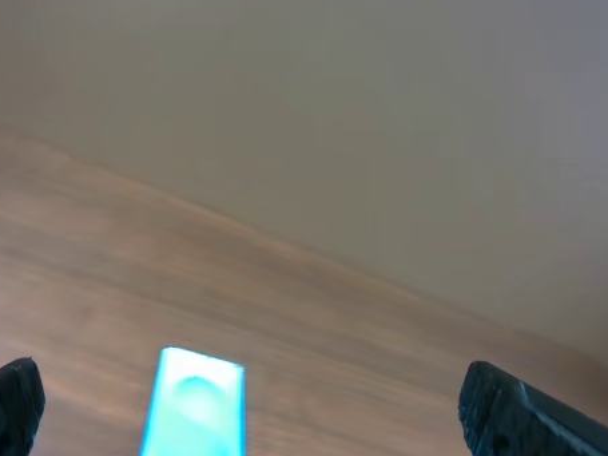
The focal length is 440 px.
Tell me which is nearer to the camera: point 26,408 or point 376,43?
point 26,408

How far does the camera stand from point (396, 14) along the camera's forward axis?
0.53 m

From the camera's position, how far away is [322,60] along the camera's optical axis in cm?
54.8

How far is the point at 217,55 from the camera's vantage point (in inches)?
21.04

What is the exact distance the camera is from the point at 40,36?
507 mm

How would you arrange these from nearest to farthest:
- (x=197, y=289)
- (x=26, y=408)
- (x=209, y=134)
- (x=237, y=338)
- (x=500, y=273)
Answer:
(x=26, y=408)
(x=237, y=338)
(x=197, y=289)
(x=209, y=134)
(x=500, y=273)

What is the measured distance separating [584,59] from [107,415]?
654mm

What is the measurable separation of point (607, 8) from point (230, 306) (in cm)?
56.1

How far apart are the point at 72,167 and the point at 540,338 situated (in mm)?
784

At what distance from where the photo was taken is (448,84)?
0.57m

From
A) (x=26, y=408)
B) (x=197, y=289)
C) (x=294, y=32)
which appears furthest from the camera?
(x=294, y=32)

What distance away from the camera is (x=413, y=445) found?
0.40 metres

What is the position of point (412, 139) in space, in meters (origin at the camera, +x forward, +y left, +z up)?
(0.600, -0.143, 0.119)

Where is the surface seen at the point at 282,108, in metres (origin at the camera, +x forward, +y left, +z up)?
(0.569, 0.029, 0.156)

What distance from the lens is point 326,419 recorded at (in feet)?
1.23

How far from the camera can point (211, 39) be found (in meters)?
0.53

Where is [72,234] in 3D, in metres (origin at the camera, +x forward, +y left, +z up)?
(0.433, 0.244, -0.007)

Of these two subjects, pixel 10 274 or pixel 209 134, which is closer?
pixel 10 274

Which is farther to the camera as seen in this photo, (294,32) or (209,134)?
(209,134)

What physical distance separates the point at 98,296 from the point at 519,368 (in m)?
0.57

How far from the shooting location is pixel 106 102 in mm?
548

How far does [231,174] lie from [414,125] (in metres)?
0.26

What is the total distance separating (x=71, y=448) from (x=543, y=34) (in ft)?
2.12
